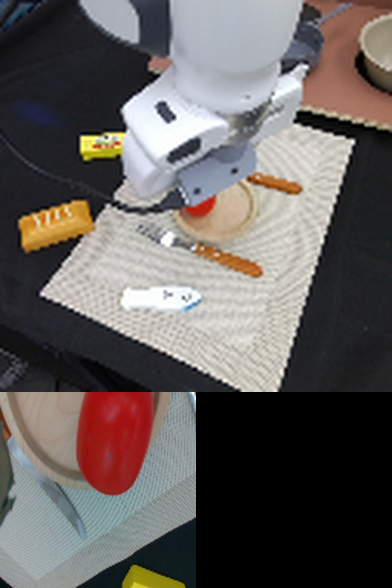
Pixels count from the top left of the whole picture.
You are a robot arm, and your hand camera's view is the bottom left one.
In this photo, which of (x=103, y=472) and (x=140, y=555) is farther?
(x=140, y=555)

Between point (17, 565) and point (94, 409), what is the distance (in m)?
0.197

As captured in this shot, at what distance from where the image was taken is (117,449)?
137 mm

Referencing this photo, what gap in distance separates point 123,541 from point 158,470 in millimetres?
86

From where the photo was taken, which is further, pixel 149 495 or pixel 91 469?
pixel 149 495

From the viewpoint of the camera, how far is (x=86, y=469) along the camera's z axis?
149 mm

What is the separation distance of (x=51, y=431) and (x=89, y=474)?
0.183ft

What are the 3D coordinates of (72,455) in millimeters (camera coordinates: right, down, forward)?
(-25, -27, 185)

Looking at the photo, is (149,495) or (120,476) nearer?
(120,476)

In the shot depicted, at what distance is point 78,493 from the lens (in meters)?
0.214

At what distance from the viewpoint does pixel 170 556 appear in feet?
0.880

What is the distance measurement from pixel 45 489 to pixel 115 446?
0.104m

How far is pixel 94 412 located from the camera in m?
0.135

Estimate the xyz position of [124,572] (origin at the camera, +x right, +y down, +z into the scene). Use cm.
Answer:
(4.0, 8.8, 27.6)

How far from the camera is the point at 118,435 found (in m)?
0.134

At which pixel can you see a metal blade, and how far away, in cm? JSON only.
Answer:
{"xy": [65, 507], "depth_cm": 21.9}

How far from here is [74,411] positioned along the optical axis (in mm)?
172

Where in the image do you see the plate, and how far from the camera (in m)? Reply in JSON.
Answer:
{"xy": [39, 438], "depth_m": 0.178}

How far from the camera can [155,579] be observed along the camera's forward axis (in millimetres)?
270
